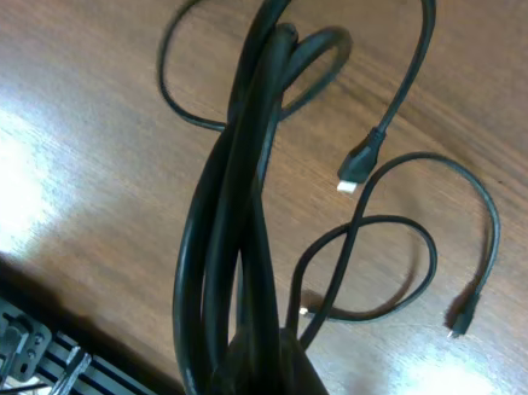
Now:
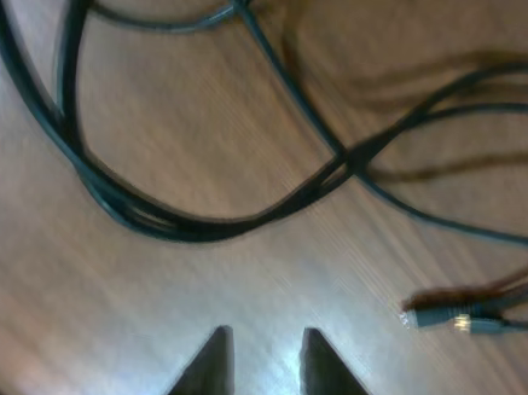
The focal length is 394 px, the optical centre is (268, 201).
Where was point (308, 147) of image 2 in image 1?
[370, 116]
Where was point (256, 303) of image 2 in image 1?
[369, 240]
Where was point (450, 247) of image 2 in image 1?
[491, 150]
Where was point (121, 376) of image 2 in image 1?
hidden
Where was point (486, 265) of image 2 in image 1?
[522, 154]
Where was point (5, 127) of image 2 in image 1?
[169, 171]
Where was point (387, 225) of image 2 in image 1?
[441, 149]
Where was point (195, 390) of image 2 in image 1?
on the gripper
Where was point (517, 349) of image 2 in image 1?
out of view
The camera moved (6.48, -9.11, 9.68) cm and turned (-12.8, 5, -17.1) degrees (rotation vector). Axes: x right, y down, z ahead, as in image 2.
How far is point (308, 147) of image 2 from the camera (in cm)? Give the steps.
Same point in image 1: (370, 116)
Lens distortion: small
Corrected for the turn = (370, 116) rotated by (12.8, -5, 17.1) degrees = (375, 53)
Disparity in y = 53 - 147 = -94 px
Pixels from centre = 53 - 201 = -148 px
Depth = (focal length * move down - pixels from centre * move ahead) / disparity = (394 * (-9.11) - (-148) * 9.68) / (-94) = (-3589.34 - (-1432.64)) / (-94) = -2156.7 / (-94) = 22.9 cm
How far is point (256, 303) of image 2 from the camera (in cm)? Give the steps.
Same point in image 1: (369, 240)
Lens distortion: small
Corrected for the turn = (369, 240) rotated by (12.8, -5, 17.1) degrees = (330, 175)
Disparity in y = 175 - 303 = -128 px
Pixels from centre = 175 - 201 = -26 px
Depth = (focal length * move down - pixels from centre * move ahead) / disparity = (394 * (-9.11) - (-26) * 9.68) / (-128) = (-3589.34 - (-251.68)) / (-128) = -3337.66 / (-128) = 26.1 cm
